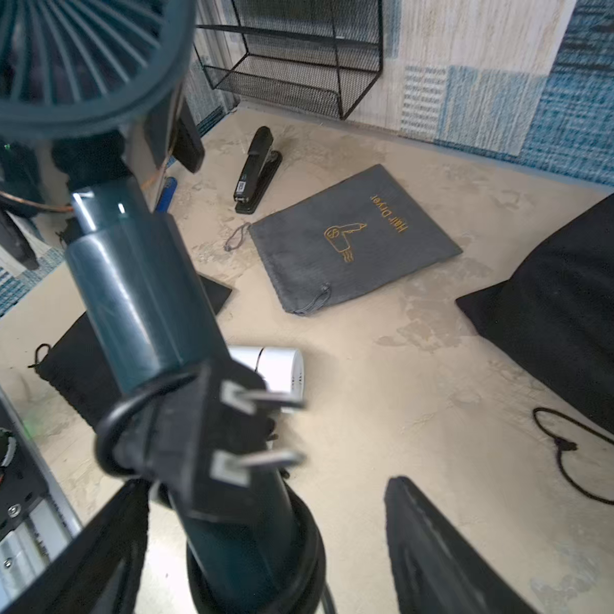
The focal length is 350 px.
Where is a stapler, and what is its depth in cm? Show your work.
Location: (256, 171)
Opposite edges: (244, 214), (272, 134)
Size in the image = √((272 - 244)² + (214 - 134)²) = 85 px
True size ≈ 15.4 cm
Distance = focal length · true size / size in the image = 350 · 15.4 / 85 = 63.4 cm
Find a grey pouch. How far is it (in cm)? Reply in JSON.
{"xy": [351, 239], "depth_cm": 52.6}
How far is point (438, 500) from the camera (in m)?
0.34
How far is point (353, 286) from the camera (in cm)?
48.1
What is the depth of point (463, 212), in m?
0.51
